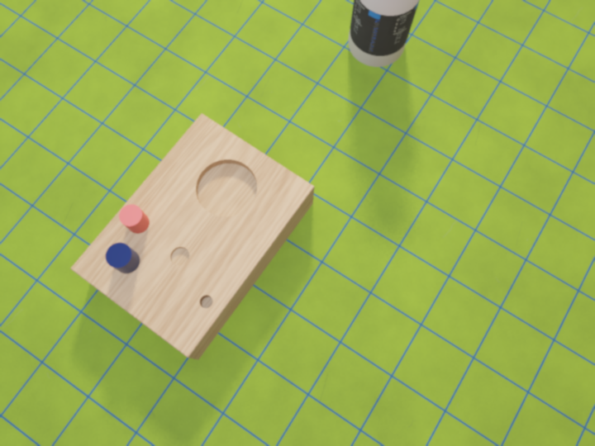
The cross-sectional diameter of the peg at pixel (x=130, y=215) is 0.015 m.
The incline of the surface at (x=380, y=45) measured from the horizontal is 90 deg.
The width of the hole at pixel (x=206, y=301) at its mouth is 0.009 m.
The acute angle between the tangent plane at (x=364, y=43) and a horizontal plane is 90 deg.
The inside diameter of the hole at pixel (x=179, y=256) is 0.013 m.
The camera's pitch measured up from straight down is 17 deg.
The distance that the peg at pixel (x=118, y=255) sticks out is 0.019 m.
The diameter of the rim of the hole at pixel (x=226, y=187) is 0.044 m.
